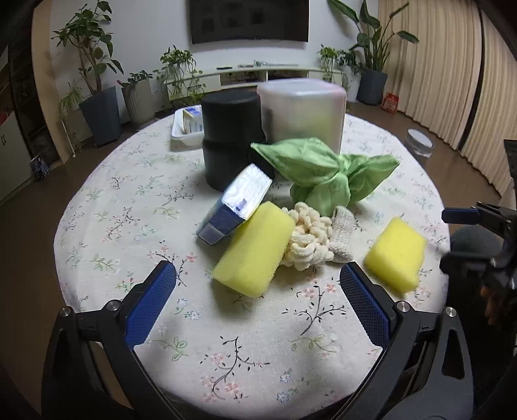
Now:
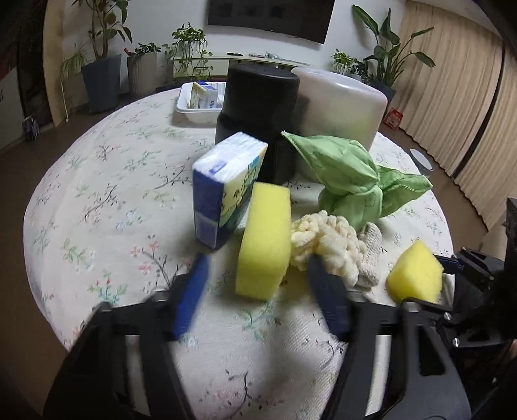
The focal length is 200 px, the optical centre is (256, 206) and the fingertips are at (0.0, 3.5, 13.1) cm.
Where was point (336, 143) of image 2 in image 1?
[296, 144]
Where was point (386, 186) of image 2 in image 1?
[351, 171]
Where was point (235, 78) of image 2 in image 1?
[207, 109]
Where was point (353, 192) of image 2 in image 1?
[317, 183]
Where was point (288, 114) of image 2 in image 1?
[259, 126]
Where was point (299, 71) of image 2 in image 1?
[262, 88]
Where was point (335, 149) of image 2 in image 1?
[294, 150]
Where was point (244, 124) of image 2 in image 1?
[221, 144]
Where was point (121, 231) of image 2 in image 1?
[138, 241]
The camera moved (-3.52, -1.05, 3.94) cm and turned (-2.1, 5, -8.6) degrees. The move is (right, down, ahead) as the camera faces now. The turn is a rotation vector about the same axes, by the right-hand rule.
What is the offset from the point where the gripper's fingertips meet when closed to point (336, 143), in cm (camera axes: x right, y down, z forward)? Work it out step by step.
Same point in image 1: (296, 144)
Lens distortion: too large to triangulate
Estimated depth ≈ 15.4 cm
Right of the camera ≈ 6.8 cm
Down from the camera ≈ -5.3 cm
From the fingertips = (right, down, depth) - fingertips = (6.8, -5.3, 15.4) - (0.0, 3.5, 13.1) = (6.8, -8.8, 2.3) cm
Between the fingers? no
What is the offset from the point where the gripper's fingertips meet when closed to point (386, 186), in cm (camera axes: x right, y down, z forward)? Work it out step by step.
Same point in image 1: (351, 171)
Lens distortion: too large to triangulate
Estimated depth ≈ 16.5 cm
Right of the camera ≈ 12.7 cm
Down from the camera ≈ -1.9 cm
From the fingertips = (right, down, depth) - fingertips = (12.7, -1.9, 16.5) - (0.0, 3.5, 13.1) = (12.7, -5.4, 3.4) cm
Between the fingers? no
